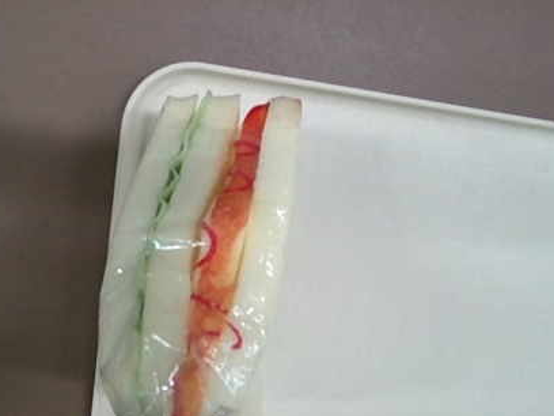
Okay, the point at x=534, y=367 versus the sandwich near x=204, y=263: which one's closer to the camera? The sandwich near x=204, y=263.
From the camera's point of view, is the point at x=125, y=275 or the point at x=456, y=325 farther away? The point at x=456, y=325.
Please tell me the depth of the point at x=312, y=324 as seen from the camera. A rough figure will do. 0.30 meters.
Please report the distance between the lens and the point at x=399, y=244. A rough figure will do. 0.30 meters.
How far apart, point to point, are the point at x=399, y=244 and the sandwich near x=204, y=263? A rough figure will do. 0.18 meters.
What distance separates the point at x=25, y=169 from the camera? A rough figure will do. 0.26 meters.
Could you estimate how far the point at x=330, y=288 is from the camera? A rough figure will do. 0.30 meters.
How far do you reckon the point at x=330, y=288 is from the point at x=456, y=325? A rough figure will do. 0.08 meters.
